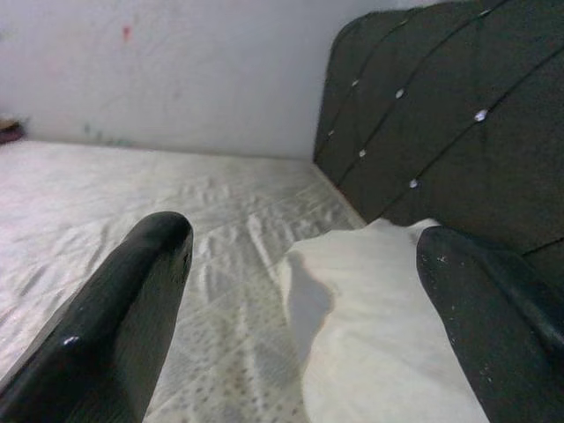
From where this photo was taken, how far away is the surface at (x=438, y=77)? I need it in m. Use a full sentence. The distance between the lens and the surface at (x=438, y=77) is 0.701 m.
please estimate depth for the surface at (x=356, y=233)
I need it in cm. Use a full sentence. Along the camera's viewing axis, the surface at (x=356, y=233) is 60.5 cm out.
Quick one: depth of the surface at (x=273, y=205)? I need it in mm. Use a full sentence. Relative to the camera, the surface at (x=273, y=205) sits at a depth of 990 mm.
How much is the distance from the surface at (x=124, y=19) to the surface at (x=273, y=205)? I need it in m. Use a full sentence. In the real scene, the surface at (x=124, y=19) and the surface at (x=273, y=205) are separated by 0.759 m, point to point.
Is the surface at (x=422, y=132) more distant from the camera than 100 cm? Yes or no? no
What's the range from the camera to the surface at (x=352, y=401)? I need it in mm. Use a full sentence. Seen from the camera, the surface at (x=352, y=401) lies at a depth of 335 mm.
